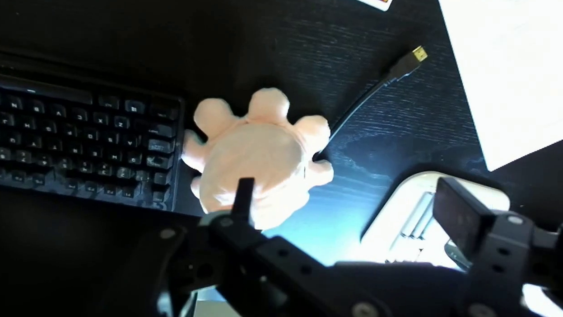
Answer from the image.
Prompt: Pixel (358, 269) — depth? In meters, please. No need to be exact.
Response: 0.09 m

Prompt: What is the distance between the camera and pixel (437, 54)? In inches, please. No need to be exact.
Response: 14 in

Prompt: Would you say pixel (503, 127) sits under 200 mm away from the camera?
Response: No

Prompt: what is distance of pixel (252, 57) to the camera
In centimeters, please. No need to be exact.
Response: 34 cm

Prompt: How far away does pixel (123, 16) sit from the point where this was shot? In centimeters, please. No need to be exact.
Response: 31 cm

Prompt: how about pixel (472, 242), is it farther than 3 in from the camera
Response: Yes

